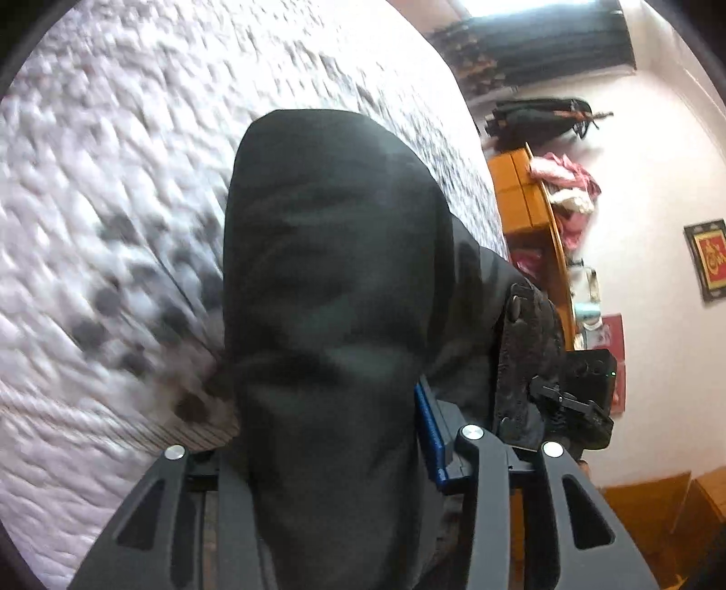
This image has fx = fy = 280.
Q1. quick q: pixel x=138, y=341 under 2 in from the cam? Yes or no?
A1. no

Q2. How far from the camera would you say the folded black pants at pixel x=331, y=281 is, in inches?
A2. Close to 3.2 in.

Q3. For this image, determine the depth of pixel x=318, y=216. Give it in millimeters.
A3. Around 82 mm.

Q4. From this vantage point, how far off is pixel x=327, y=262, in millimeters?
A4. That's 81 mm.

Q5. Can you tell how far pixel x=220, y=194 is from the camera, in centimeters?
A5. Estimated at 15.1 cm.

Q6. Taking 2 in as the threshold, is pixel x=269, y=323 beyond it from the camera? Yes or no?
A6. yes

